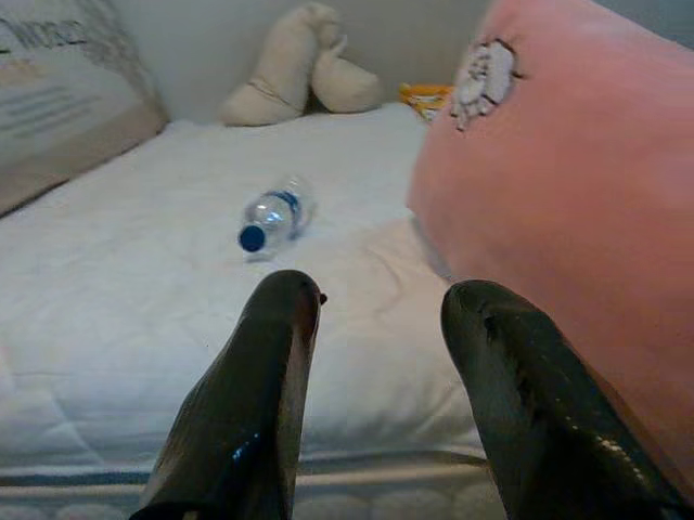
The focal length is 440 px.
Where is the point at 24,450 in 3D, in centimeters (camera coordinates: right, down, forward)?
(-27.1, 16.3, 37.4)

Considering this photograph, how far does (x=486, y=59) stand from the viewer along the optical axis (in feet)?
1.187

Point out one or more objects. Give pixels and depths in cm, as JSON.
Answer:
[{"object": "pillow", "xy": [586, 216], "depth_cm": 26.8}, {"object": "bottle", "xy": [271, 216], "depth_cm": 52.9}]

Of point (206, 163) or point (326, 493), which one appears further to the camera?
point (206, 163)

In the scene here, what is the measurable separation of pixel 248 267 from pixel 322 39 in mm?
982

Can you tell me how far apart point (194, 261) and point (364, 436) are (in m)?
0.300

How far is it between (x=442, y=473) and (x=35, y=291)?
1.562 feet

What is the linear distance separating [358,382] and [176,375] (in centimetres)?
16.0

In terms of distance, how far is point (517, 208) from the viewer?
315mm

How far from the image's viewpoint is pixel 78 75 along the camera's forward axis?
3.433ft

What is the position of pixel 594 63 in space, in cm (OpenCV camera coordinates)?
(16.2, -12.6, 28.7)

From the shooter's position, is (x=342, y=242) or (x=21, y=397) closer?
(x=21, y=397)

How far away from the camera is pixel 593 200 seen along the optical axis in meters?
0.265

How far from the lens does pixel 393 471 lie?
1.205ft

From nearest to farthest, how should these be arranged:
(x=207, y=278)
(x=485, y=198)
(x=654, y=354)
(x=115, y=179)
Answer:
(x=654, y=354), (x=485, y=198), (x=207, y=278), (x=115, y=179)

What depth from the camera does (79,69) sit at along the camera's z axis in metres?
1.058

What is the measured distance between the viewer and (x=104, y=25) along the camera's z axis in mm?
1231

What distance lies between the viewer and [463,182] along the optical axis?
37.3cm
